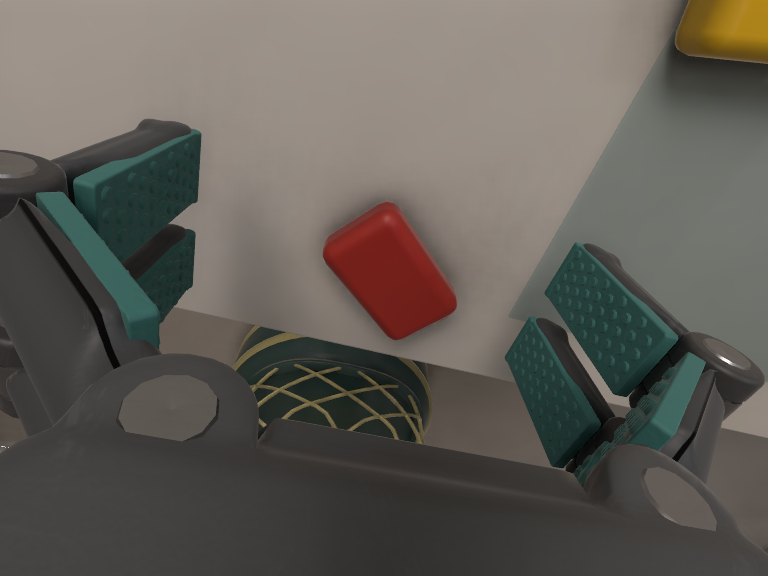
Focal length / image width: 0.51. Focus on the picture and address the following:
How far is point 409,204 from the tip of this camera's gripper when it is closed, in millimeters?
40

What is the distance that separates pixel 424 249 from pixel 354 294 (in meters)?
0.033

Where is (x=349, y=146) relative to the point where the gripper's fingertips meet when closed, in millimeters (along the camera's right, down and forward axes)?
(-11, -43, 17)

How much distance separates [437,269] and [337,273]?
40 millimetres

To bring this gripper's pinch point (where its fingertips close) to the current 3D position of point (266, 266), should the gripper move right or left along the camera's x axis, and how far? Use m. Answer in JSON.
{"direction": "left", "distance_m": 0.049}

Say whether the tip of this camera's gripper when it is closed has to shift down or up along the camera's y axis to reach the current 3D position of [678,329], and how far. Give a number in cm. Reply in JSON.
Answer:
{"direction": "down", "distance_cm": 1.8}

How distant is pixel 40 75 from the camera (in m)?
0.133

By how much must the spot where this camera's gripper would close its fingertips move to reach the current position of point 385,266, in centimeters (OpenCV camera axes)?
(0.2, 0.0, 2.3)

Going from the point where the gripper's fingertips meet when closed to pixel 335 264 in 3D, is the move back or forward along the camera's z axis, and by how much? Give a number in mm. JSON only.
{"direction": "forward", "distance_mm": 23}

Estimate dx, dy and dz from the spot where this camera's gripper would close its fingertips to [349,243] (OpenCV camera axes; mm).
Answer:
(-11, -8, 19)

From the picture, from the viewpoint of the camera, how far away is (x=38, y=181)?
62 mm

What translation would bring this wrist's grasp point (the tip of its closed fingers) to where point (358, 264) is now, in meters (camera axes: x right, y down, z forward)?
(-0.008, -0.001, 0.023)

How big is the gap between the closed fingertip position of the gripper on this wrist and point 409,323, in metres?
0.046

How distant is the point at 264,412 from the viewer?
98.6 cm

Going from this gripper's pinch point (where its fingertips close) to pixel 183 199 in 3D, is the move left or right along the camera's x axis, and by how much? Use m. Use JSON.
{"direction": "left", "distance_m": 0.051}

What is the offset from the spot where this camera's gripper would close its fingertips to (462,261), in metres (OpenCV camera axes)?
(0.035, -0.003, 0.043)

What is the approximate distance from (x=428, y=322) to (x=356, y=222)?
5.1 centimetres

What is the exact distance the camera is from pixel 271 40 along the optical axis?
0.128m

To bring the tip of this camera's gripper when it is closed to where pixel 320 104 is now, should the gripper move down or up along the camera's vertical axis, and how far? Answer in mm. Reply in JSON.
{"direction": "up", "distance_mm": 55}

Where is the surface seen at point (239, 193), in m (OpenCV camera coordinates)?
(-0.056, -0.036, 0.155)
